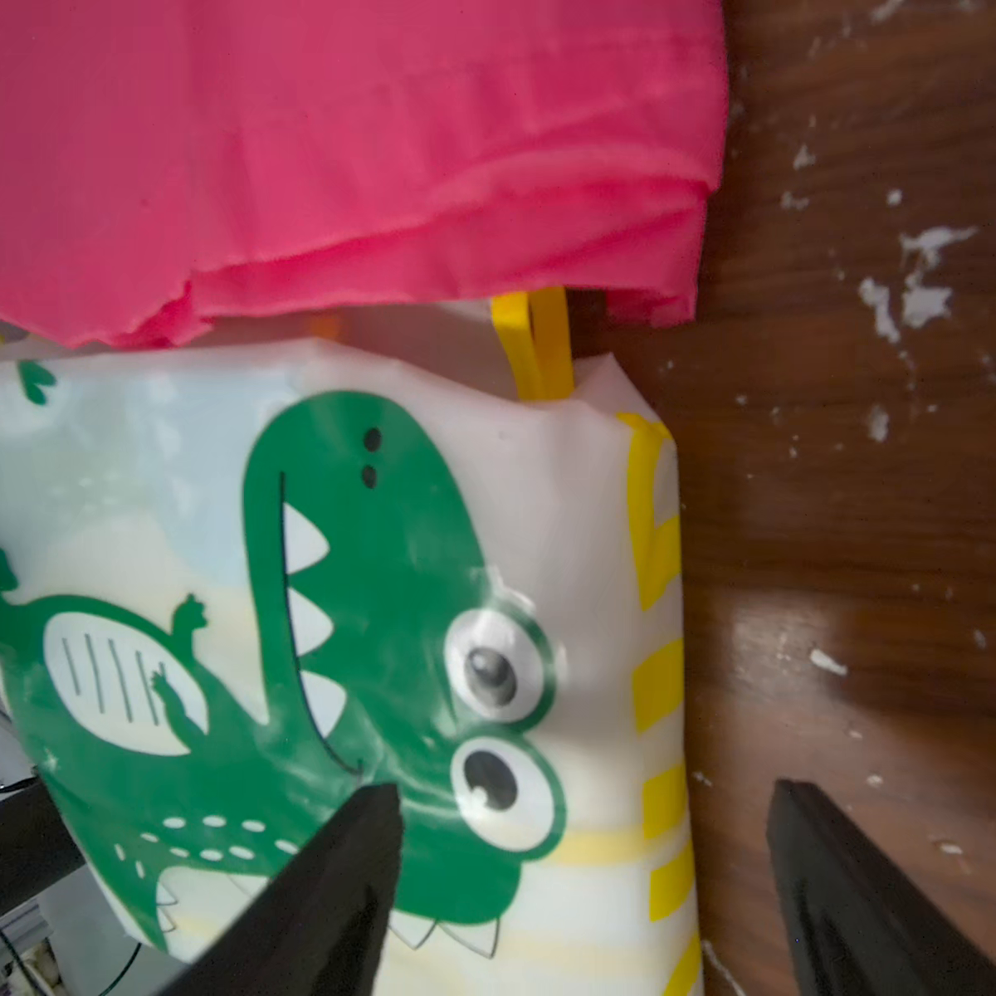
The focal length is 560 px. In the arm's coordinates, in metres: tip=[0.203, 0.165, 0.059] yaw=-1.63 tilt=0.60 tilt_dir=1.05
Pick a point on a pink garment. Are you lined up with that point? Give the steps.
Pink garment: at (190, 160)
Where the gripper would land, going straight down: (611, 776)
Error right in the image ≈ -0.075 m
Error up in the image ≈ 0.104 m
Image right, in the arm's axes = (cos(yaw), sin(yaw)) = (cos(-1.63), sin(-1.63)) = (-0.059, -0.998)
Image up, in the arm's axes = (-sin(yaw), cos(yaw)) = (0.998, -0.059)
Move = error right × image right + error up × image up = -0.075 × (-0.059, -0.998) + 0.104 × (0.998, -0.059) = (0.108, 0.069) m
Goal = tip + move = (0.203, 0.165) + (0.108, 0.069) = (0.311, 0.234) m
Length of the move = √(0.108² + 0.069²) = 0.128 m
Lined up (within 0.02 m)? 0.128 ≥ 0.02, so no
